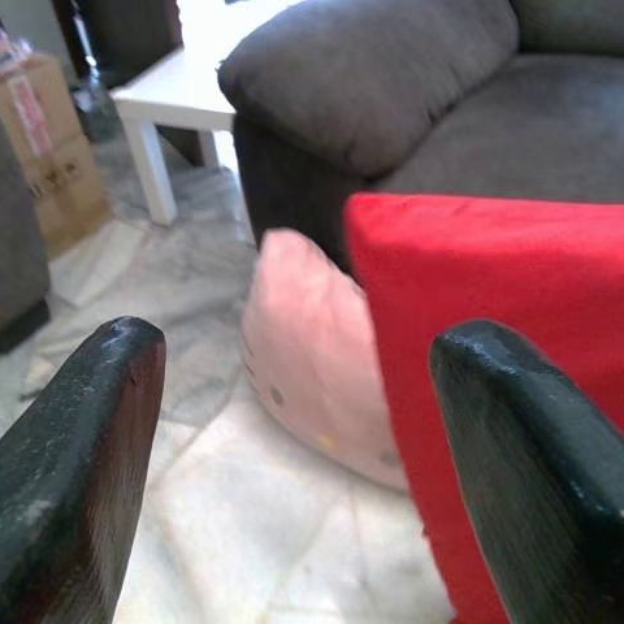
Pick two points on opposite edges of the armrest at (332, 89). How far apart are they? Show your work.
Physical span ≈ 35.6 cm
Endpoints: (222, 89), (468, 89)
Apparent span = 468 - 222 = 246 px
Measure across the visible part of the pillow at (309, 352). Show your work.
Physical span ≈ 34.1 cm
Endpoints: (283, 230), (333, 458)
Apparent span = √((333 - 283)² + (458 - 230)²) = 233 px
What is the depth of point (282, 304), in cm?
72.6
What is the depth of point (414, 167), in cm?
66.6
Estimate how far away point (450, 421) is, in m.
0.094
